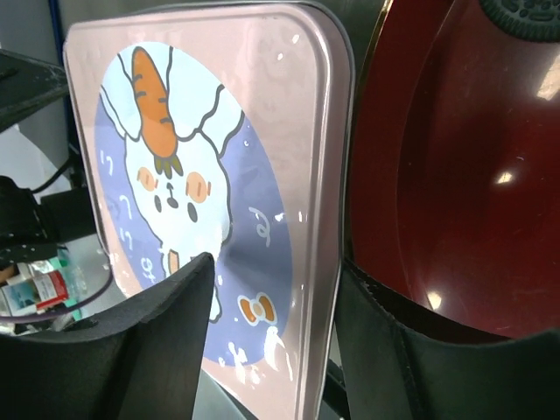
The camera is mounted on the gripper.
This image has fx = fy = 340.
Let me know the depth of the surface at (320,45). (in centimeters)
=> 9 centimeters
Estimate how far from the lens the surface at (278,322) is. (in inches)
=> 5 inches
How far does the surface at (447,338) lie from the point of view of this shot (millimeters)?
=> 64 millimeters
